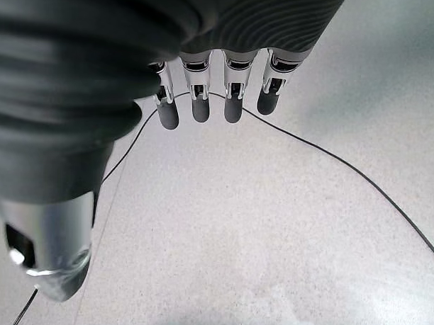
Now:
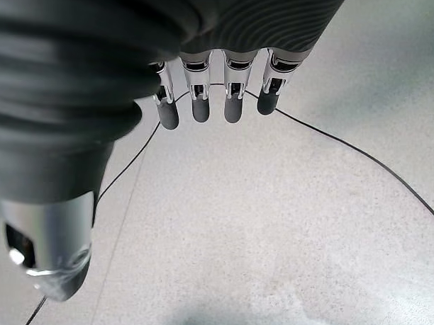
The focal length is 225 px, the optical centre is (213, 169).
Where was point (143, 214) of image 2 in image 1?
[123, 225]
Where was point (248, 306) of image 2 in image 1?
[230, 317]
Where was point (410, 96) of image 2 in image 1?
[380, 103]
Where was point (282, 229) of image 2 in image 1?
[262, 236]
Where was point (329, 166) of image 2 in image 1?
[306, 171]
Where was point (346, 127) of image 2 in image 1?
[321, 133]
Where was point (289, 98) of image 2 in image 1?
hidden
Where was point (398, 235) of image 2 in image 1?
[372, 237]
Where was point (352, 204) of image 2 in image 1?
[328, 209]
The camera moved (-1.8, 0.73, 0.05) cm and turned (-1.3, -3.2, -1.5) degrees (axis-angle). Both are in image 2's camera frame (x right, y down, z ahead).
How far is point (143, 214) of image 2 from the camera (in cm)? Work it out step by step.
In image 1: (123, 225)
Lens distortion: small
Without the rotation = (123, 225) rotated by (1.3, 3.2, 1.5) degrees = (136, 216)
Disparity in x = 136 − 143 = -7 px, too small to triangulate
Estimated depth ≈ 63.4 cm
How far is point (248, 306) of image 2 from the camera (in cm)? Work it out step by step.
In image 1: (230, 317)
Lens distortion: small
Without the rotation = (230, 317) rotated by (1.3, 3.2, 1.5) degrees = (239, 311)
Disparity in x = 239 − 248 = -9 px, too small to triangulate
Estimated depth ≈ 45.4 cm
